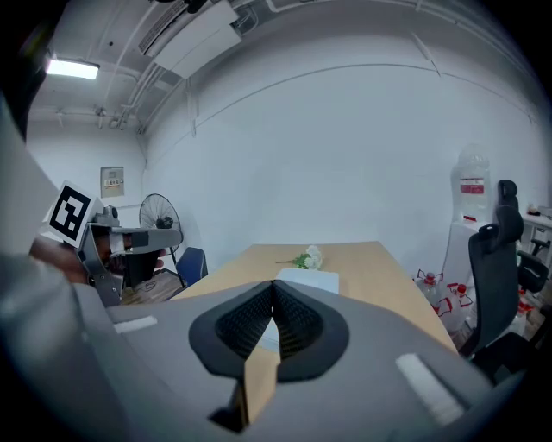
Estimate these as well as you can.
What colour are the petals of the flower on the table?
White

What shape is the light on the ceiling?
A long rectangle

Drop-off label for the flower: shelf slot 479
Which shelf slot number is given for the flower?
The flower should go in shelf slot 479.

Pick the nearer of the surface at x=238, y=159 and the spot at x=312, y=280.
The spot at x=312, y=280 sits closer.

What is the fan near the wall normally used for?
It is used to move air around and keep people cool.

